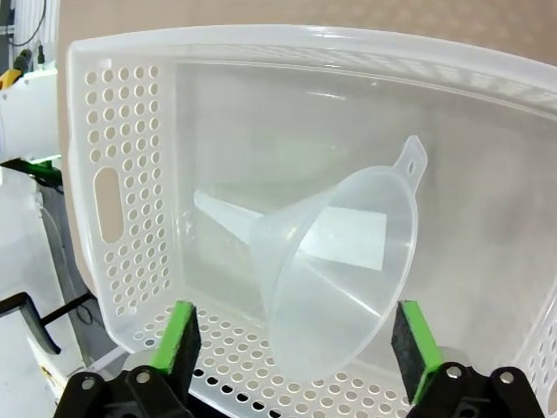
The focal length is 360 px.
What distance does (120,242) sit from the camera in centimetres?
23.8

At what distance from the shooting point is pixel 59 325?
273.9 centimetres

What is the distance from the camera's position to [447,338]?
0.193 metres

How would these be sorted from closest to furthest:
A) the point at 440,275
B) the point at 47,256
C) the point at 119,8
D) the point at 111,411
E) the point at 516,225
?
1. the point at 111,411
2. the point at 516,225
3. the point at 440,275
4. the point at 119,8
5. the point at 47,256

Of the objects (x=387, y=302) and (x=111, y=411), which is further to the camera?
(x=387, y=302)

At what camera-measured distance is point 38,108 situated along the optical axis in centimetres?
43.6

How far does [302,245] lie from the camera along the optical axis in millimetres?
223

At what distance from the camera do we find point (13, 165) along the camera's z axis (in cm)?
48.6

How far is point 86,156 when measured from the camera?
0.198m

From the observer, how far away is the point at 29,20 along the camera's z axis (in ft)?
1.838

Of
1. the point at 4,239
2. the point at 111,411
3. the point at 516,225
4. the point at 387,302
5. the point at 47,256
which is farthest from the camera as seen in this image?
the point at 47,256

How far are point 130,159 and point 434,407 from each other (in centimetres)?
21.9

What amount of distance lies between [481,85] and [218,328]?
0.783 feet

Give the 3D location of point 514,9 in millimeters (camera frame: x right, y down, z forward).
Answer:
(107, -92, 122)

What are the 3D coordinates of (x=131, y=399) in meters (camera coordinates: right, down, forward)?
(-0.041, 0.053, 0.086)

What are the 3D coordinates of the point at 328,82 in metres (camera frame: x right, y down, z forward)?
(0.026, -0.067, 0.182)

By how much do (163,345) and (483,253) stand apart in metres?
0.157

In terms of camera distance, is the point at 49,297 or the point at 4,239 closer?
the point at 4,239

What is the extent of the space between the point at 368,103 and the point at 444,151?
1.78 inches

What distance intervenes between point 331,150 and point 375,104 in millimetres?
36

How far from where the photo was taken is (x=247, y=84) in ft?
0.678

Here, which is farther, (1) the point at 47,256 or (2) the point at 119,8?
(1) the point at 47,256

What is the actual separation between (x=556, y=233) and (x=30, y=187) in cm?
282.1
